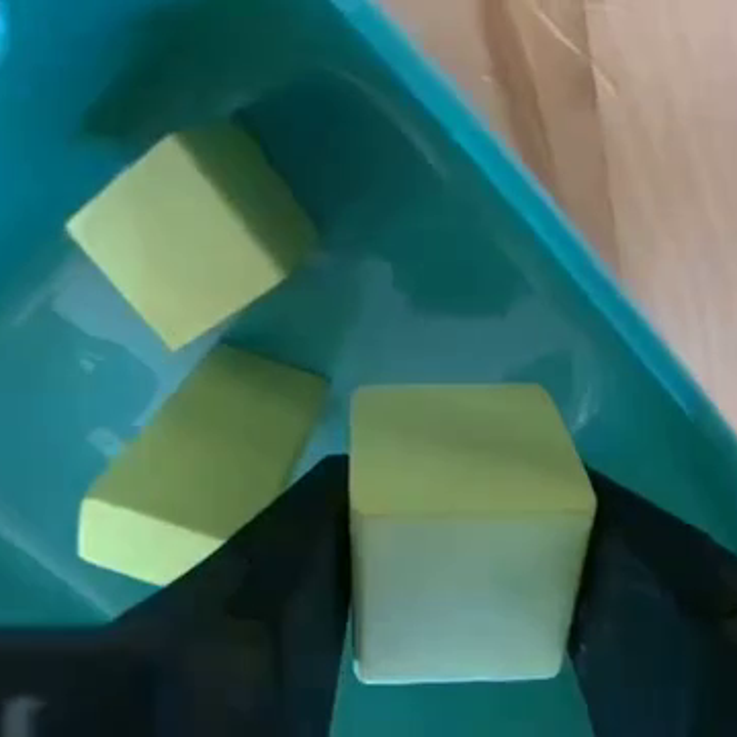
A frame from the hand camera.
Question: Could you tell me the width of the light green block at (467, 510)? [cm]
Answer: 2.9 centimeters.

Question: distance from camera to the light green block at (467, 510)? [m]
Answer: 0.080 meters.

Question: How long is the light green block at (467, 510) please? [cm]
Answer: 4.2 centimeters.

